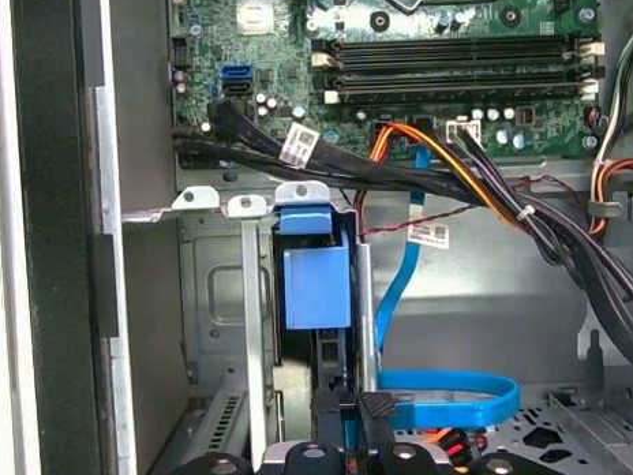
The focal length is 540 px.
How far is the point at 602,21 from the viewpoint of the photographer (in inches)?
12.27

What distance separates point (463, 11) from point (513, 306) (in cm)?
18.0

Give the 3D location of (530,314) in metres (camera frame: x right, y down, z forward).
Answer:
(0.133, 0.048, 0.338)

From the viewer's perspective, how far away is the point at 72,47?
15.3 cm

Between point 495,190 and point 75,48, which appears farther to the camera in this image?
point 495,190

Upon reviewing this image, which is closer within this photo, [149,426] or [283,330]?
[283,330]

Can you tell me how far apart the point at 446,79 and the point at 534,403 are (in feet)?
0.663

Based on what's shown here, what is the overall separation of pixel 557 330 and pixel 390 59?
196 mm

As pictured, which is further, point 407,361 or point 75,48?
point 407,361

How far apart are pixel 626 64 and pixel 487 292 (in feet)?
0.507

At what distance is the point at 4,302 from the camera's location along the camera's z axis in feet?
1.120

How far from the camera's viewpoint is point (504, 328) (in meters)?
0.339

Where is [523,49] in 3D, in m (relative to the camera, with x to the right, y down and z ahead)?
(0.117, -0.106, 0.300)

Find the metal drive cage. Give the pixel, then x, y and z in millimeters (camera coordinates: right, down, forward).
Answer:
[221, 284], at (-58, 29, 335)

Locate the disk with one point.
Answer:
(315, 284)

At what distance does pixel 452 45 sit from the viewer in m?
0.298

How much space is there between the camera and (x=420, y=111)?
0.304 meters

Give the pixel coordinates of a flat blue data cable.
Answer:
(452, 415)

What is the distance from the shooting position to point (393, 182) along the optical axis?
10.06 inches

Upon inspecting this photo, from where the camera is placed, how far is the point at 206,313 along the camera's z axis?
1.102 ft
